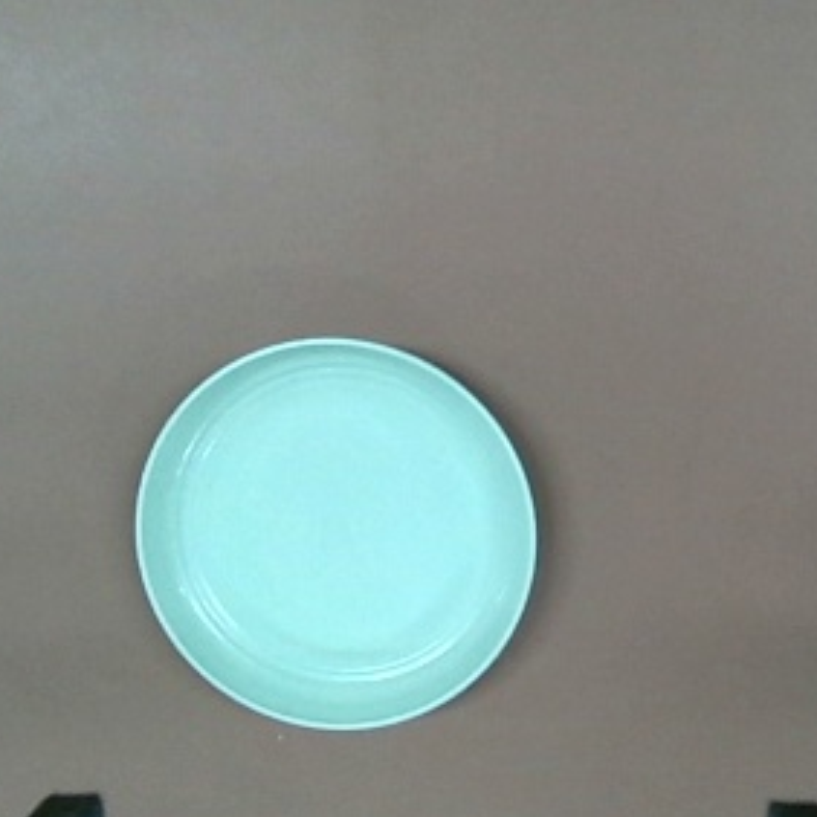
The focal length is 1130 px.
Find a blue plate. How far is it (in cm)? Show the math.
Position in the image: (334, 499)
Endpoints: (137, 534), (534, 534)
Span in pixels = 534 − 137 = 397 px
Physical span ≈ 19.8 cm
Distance from the camera = focal length × physical span ÷ span in pixels = 1130 × 19.8 ÷ 397 = 56.4 cm
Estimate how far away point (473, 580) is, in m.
0.57
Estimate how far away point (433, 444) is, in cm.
56.5
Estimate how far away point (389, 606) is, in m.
0.58
